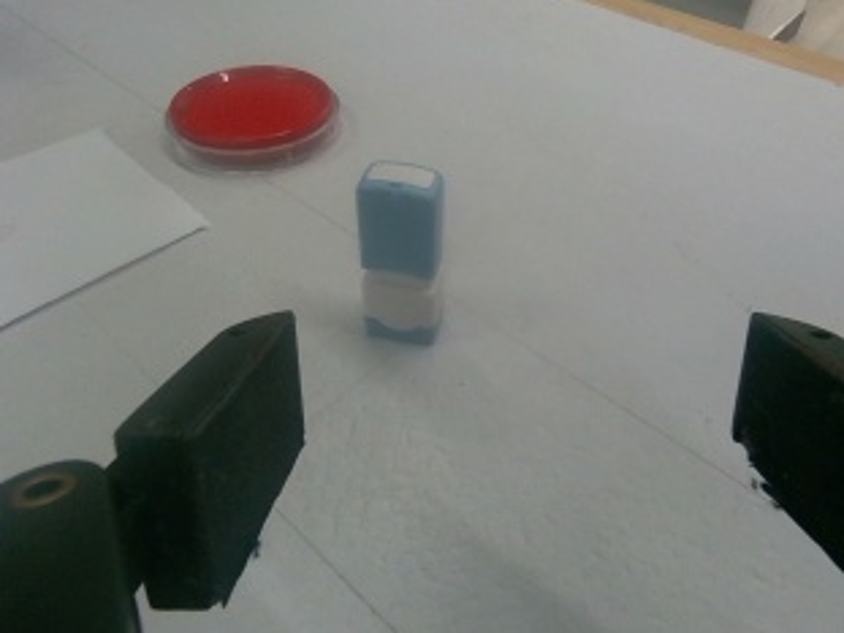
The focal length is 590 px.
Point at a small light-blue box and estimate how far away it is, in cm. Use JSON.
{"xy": [400, 186], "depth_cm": 16.0}
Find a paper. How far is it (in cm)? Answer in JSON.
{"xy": [12, 234], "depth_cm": 23.0}
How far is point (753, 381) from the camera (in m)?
0.092
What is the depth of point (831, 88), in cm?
35.3
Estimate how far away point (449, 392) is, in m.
0.188
